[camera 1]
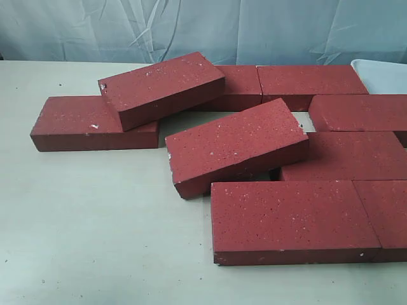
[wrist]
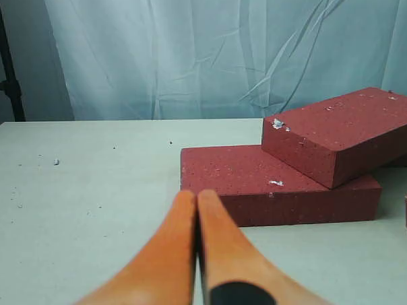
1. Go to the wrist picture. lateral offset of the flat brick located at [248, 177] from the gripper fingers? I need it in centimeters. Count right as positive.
6.8
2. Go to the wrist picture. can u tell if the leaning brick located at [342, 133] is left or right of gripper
right
